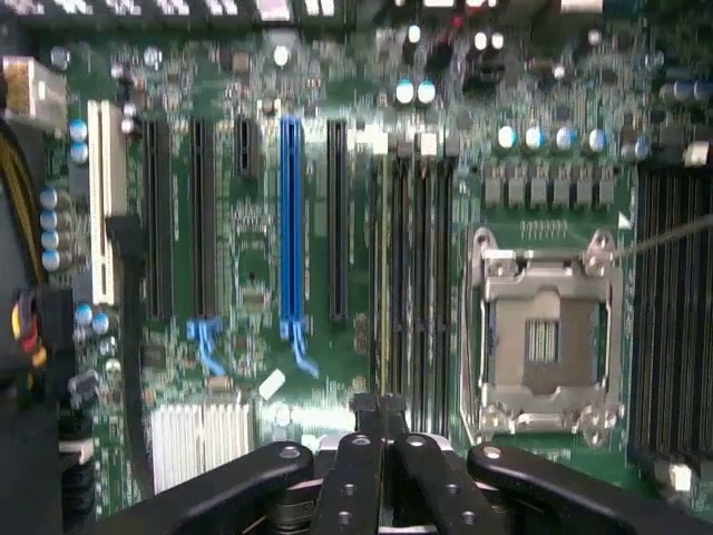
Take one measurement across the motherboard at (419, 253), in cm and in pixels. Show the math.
Physical size ≈ 27.5 cm
Endpoints: (47, 270), (637, 244)
Apparent size = sqrt((637 - 47)^2 + (270 - 244)^2) = 591 px
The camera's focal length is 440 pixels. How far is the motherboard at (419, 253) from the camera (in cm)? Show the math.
Depth = focal length * physical size / apparent size = 440 * 27.5 / 591 = 20.5 cm
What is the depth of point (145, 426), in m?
0.207
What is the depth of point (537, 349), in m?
0.204
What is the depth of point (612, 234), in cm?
20.4
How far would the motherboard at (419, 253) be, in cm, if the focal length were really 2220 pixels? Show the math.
Depth = focal length * physical size / apparent size = 2220 * 27.5 / 591 = 103.3 cm
